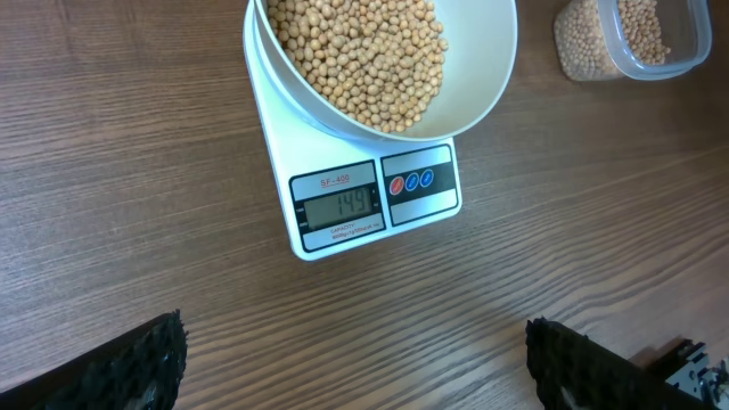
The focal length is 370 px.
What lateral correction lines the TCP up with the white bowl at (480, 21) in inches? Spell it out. three inches right
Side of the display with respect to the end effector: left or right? left
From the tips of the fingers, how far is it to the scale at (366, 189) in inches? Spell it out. seven inches
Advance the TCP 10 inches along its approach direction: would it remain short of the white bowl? no
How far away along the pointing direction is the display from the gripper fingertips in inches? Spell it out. seven inches
